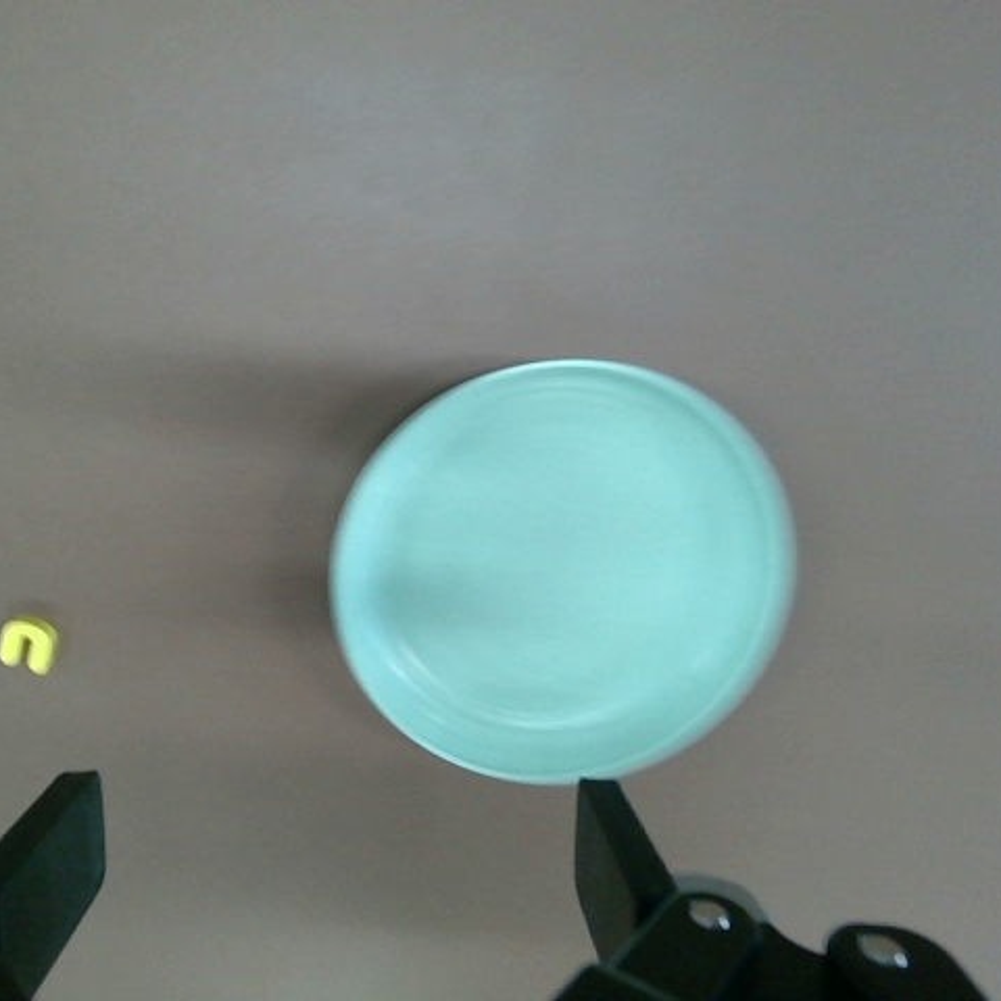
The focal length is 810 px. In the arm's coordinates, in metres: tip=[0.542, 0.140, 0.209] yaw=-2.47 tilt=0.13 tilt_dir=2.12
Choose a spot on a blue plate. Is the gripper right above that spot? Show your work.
Blue plate: at (566, 547)
Spot straight below the gripper: (380, 524)
Offset right in the image ≈ 0.085 m
Offset up in the image ≈ -0.014 m
Image right, in the arm's axes = (cos(yaw), sin(yaw)) = (cos(-2.47), sin(-2.47)) = (-0.783, -0.622)
Image up, in the arm's axes = (-sin(yaw), cos(yaw)) = (0.622, -0.783)
Move = offset right * image right + offset up * image up = 0.085 * (-0.783, -0.622) + (-0.014) * (0.622, -0.783) = (-0.075, -0.042) m
New position = tip + move = (0.542, 0.140) + (-0.075, -0.042) = (0.467, 0.098) m
Distance to move = sqrt((-0.075)^2 + (-0.042)^2) = 0.086 m
Lined up (within 0.02 m)? 0.086 >= 0.02, so no
